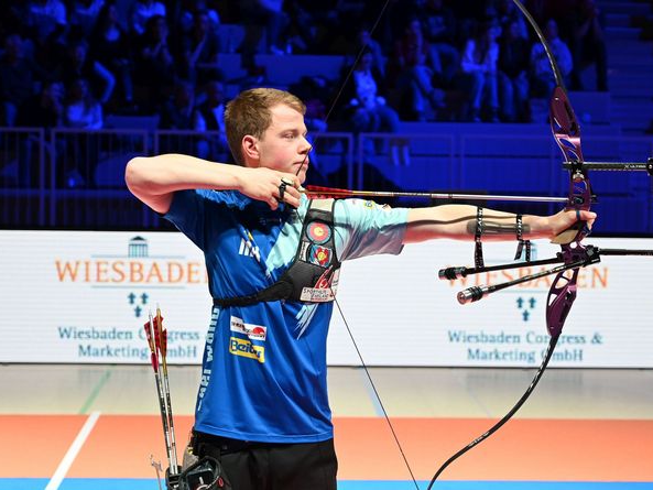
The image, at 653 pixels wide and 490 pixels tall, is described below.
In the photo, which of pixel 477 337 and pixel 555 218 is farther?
pixel 477 337

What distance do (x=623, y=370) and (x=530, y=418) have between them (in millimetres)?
2034

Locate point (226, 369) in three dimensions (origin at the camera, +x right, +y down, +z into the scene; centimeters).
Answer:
(-22, 27, 221)

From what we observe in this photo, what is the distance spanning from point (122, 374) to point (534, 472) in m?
3.50

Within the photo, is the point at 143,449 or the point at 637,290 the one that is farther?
the point at 637,290

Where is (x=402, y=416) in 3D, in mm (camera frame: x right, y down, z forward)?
(462, 1045, 6114)

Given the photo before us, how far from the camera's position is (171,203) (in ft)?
7.59

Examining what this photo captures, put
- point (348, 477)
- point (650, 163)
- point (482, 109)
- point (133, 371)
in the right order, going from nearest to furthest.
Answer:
point (650, 163) → point (348, 477) → point (133, 371) → point (482, 109)

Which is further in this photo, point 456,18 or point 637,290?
point 456,18

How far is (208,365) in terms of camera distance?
7.40 ft

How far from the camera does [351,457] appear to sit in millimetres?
5174

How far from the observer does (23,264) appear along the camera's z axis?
25.4 ft

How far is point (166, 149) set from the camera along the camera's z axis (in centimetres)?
888

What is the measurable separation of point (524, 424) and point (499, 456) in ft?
2.58

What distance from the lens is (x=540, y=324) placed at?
7648 millimetres

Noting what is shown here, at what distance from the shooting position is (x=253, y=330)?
219cm

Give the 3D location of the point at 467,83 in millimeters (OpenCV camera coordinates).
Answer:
(1429, -1642, 10171)

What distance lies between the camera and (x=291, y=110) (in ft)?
7.53

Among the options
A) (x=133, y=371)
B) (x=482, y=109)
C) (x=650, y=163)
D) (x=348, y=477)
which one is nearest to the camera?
(x=650, y=163)

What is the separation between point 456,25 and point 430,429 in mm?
5946

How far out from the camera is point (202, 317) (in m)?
7.63

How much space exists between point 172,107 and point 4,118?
5.08 ft

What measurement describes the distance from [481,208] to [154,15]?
326 inches
